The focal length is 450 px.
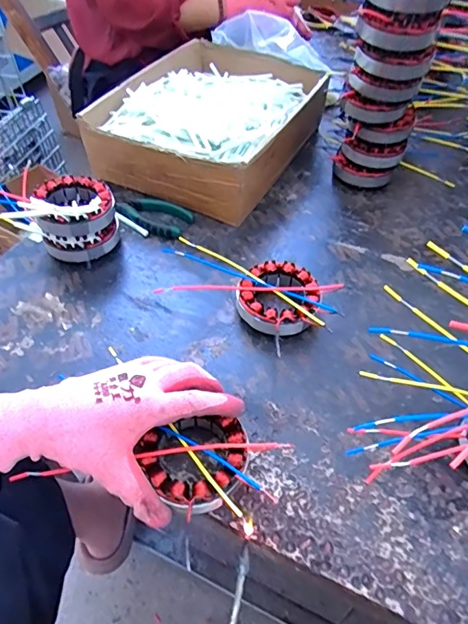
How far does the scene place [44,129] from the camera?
126.1 centimetres

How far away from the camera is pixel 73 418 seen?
305 millimetres

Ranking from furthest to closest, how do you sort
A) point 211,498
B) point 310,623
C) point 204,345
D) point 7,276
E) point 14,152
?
point 14,152, point 310,623, point 7,276, point 204,345, point 211,498

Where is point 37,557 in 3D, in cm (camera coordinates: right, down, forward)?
(-20.3, 25.3, 46.0)

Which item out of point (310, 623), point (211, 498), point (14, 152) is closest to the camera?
point (211, 498)

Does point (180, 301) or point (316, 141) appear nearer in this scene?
point (180, 301)

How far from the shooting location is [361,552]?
32.9 centimetres

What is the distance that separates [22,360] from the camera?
43.4cm

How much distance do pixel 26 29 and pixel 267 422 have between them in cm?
109.3

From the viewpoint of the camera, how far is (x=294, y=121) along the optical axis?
586 millimetres

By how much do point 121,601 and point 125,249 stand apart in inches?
24.92

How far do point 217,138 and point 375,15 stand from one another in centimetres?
21.2

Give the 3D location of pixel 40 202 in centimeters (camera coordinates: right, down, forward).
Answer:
(-20.2, -11.4, 46.5)

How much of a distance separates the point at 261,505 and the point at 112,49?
93.8 centimetres

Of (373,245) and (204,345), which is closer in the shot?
(204,345)

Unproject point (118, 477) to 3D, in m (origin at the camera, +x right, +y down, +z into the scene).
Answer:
(-0.081, 0.117, 0.313)

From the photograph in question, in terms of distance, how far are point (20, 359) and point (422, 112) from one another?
636 millimetres

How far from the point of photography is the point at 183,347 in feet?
1.47

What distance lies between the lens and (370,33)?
1.588 ft

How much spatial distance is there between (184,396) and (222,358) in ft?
0.36

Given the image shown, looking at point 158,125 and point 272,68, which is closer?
point 158,125

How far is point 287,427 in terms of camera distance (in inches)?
15.57

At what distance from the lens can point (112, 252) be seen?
1.731 feet
